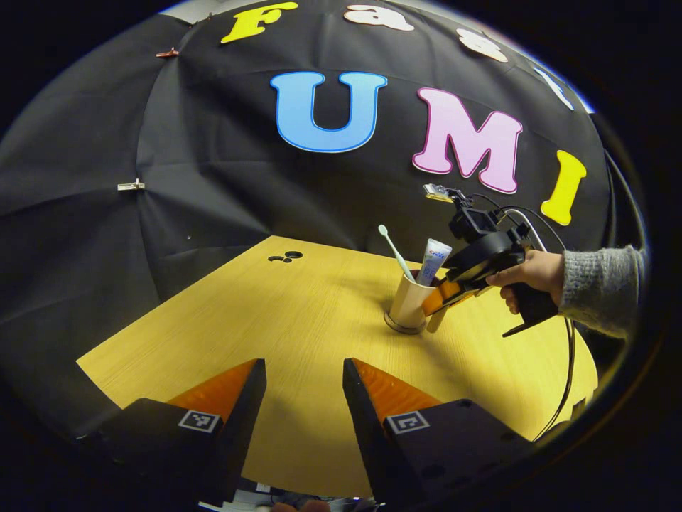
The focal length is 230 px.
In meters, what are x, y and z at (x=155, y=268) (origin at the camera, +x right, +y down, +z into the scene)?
(-0.670, 0.048, 0.625)

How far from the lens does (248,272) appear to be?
0.55 meters

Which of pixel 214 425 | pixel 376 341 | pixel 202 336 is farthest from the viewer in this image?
pixel 376 341

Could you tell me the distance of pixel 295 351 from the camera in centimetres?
32.7

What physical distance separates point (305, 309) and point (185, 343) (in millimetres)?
245

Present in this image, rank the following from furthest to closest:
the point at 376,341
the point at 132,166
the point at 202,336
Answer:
the point at 132,166, the point at 376,341, the point at 202,336

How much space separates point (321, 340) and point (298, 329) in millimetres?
49

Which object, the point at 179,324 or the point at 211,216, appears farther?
the point at 211,216

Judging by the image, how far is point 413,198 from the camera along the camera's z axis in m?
0.64

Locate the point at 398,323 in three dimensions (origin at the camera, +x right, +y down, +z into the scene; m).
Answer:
(0.118, 0.149, 0.422)

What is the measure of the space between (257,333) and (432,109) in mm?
748

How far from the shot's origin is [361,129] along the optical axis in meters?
0.54

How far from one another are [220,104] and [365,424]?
2.911 feet

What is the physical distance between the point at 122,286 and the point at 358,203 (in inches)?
33.53

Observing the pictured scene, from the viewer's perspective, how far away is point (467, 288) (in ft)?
0.99

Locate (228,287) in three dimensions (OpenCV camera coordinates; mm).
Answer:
(-254, 82, 466)

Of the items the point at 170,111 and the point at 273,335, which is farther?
the point at 170,111

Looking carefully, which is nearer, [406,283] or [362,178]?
[406,283]

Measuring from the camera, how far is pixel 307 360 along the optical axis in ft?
1.02

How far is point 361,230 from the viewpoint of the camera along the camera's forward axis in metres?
0.75

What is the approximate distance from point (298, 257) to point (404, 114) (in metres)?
0.58

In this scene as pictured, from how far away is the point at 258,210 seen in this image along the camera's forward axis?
2.432 ft

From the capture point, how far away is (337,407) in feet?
0.78
